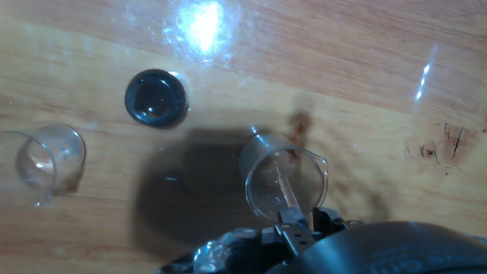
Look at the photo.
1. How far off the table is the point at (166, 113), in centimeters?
9.9 cm
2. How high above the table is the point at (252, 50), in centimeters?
0.0 cm
